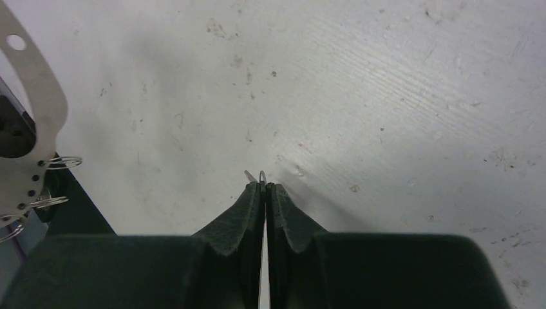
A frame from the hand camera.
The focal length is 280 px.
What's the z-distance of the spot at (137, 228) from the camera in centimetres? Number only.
27.0
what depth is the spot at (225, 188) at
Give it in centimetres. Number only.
21.9
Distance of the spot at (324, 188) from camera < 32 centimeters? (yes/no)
yes
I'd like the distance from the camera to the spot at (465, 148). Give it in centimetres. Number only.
14.5
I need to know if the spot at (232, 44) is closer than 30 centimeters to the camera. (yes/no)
yes
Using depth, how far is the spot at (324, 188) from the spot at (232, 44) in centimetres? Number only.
12.8
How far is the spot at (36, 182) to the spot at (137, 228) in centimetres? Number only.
10.9
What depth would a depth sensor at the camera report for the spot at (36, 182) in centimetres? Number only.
17.8
